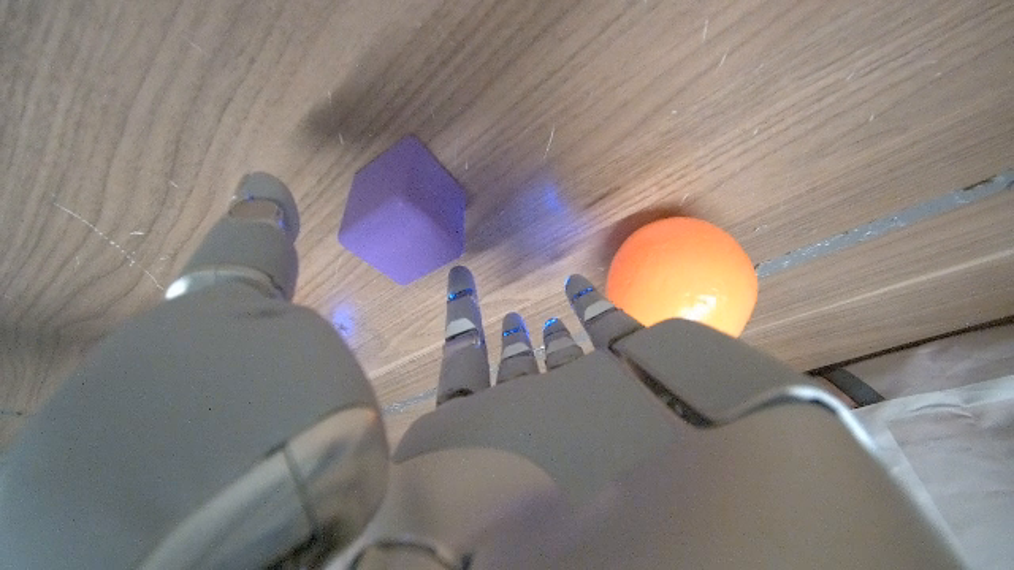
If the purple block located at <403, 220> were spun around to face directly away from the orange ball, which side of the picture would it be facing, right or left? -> left
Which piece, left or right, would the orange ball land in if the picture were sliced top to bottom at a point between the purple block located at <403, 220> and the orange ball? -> right
